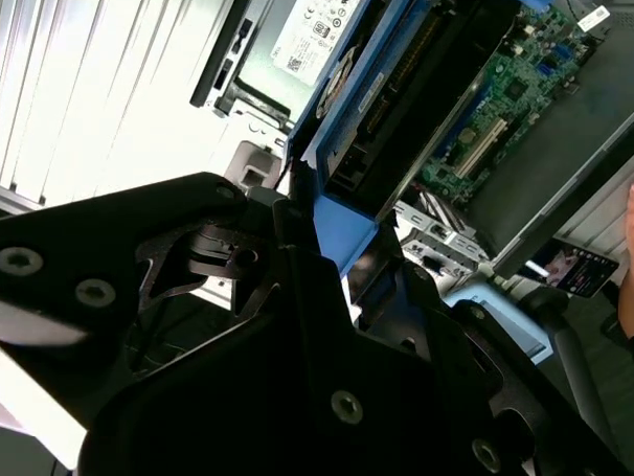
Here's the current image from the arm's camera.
the spot at (x=592, y=158) distance to camera (cm): 37.4
viewer distance to the spot at (x=390, y=304) (cm): 11.9
camera-to-spot at (x=586, y=383) distance (cm): 59.7
distance camera to the spot at (x=326, y=416) (cm): 6.3
the spot at (x=332, y=303) z-depth (cm): 8.5
